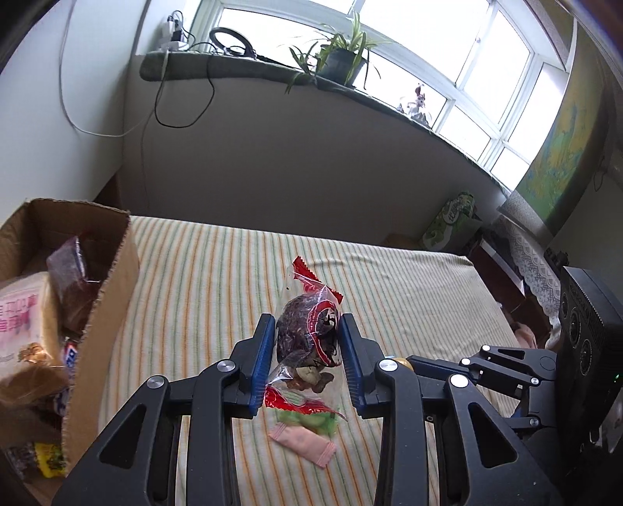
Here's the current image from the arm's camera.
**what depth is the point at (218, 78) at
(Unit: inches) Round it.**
Roughly 16 inches.

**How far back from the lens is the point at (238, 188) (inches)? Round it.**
Roughly 25 inches from the viewpoint.

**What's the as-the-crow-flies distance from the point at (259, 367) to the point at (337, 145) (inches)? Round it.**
Around 25 inches, point to point.

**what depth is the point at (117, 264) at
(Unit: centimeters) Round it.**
About 12 centimeters.

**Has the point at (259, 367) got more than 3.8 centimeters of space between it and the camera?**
yep

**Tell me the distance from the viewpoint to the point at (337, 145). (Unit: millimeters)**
600 millimeters.

